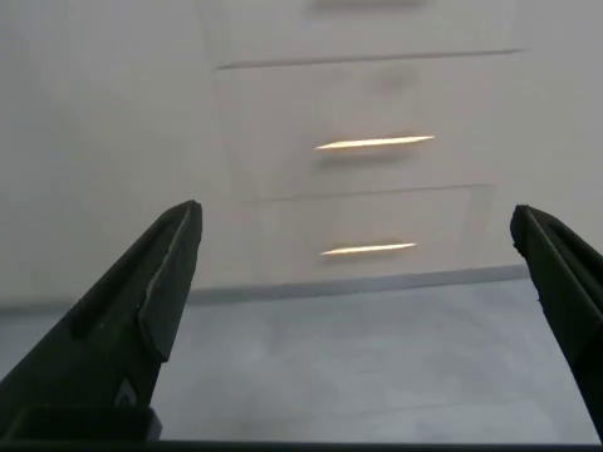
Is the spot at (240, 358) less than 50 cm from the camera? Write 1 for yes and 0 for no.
0
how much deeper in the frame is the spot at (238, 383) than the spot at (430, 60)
19.1 cm
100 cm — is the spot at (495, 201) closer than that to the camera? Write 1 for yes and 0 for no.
1
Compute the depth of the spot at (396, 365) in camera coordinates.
75.7 cm
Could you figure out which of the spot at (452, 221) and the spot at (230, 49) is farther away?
The spot at (452, 221)
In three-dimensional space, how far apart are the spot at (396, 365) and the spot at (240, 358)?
29.3 cm
